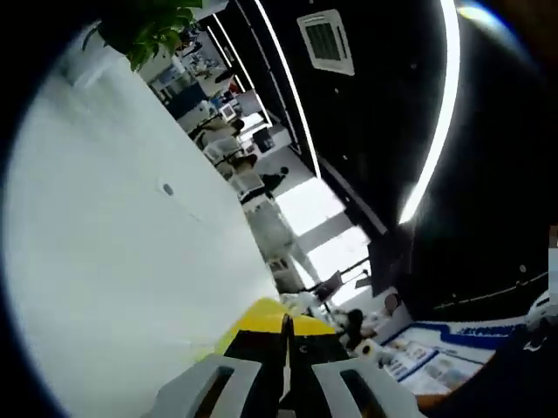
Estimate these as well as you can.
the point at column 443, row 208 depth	192.6 centimetres.
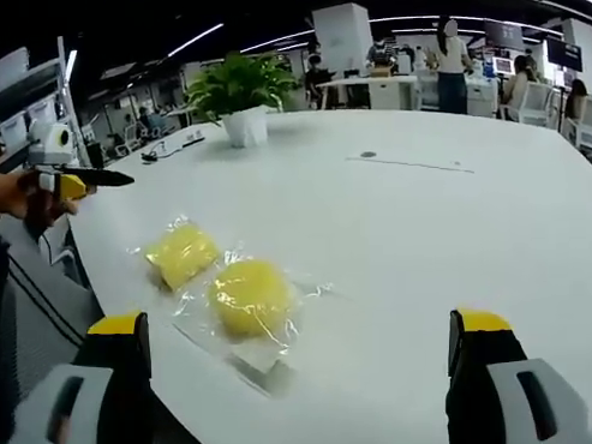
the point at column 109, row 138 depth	465.4 centimetres.
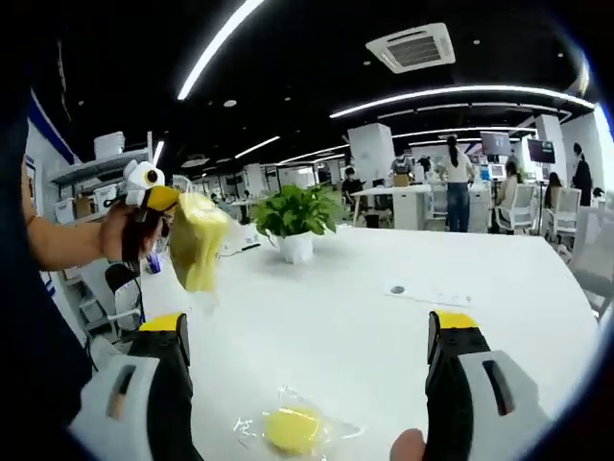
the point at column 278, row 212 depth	75.7 centimetres.
